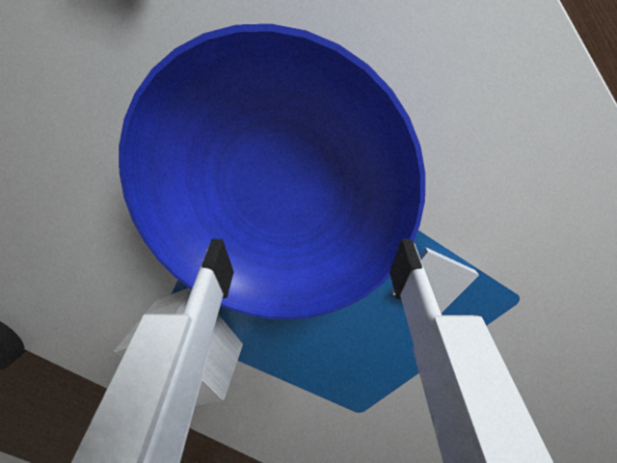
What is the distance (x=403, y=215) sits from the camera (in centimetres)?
18.0

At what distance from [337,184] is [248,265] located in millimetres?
106

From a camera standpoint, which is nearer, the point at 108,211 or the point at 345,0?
the point at 345,0

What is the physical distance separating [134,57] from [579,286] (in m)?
0.410

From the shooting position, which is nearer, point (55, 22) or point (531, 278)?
point (55, 22)

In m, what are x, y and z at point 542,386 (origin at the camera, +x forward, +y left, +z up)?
(0.307, -0.276, -0.183)

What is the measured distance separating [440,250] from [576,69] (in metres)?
0.146

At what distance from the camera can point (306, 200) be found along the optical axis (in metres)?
0.212

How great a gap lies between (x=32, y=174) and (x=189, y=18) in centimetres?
19.1

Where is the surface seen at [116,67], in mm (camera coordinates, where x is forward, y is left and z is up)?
(180, 133, 114)

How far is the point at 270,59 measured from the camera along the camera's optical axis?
5.84 inches

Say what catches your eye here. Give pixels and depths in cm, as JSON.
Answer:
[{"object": "tile", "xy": [445, 277], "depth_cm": 23.5}, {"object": "bowl", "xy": [273, 168], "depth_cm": 20.2}]

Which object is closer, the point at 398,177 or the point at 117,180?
the point at 398,177

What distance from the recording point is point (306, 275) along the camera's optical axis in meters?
0.230

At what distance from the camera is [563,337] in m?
0.269

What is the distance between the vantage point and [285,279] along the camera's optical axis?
0.232 m

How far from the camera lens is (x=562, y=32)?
156 mm

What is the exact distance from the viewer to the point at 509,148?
0.617 ft
